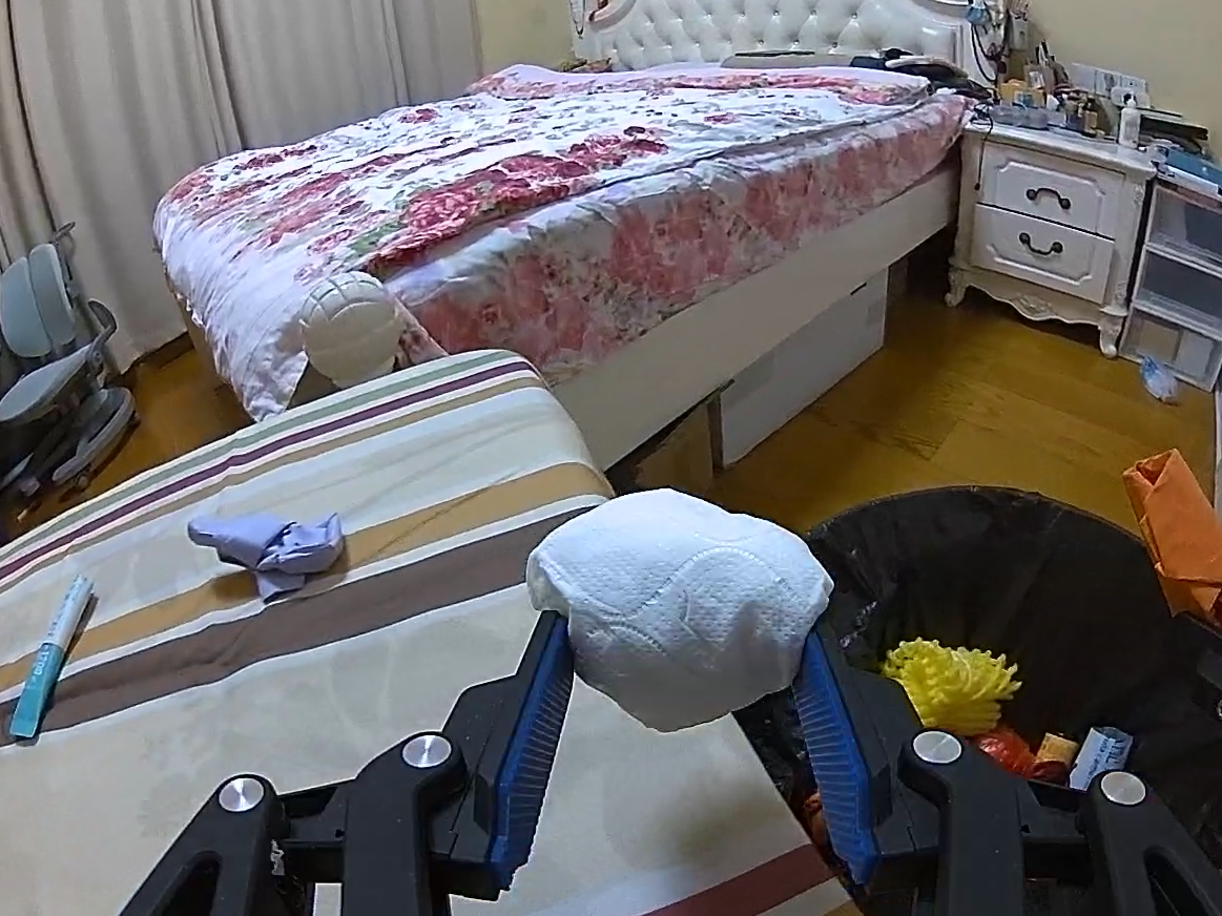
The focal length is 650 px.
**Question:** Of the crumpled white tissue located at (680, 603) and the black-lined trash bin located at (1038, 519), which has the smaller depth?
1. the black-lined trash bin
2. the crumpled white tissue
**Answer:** 2. the crumpled white tissue

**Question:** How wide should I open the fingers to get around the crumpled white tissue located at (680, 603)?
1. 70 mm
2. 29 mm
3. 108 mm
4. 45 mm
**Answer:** 4. 45 mm

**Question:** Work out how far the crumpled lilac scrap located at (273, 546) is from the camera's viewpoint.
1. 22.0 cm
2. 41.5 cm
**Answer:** 1. 22.0 cm

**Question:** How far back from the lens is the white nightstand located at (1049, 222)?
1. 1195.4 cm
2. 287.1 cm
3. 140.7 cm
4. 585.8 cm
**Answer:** 3. 140.7 cm

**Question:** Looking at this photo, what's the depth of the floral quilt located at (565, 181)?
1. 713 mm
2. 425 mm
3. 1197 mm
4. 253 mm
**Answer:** 1. 713 mm

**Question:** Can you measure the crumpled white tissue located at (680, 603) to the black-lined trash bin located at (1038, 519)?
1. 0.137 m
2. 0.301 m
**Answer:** 2. 0.301 m

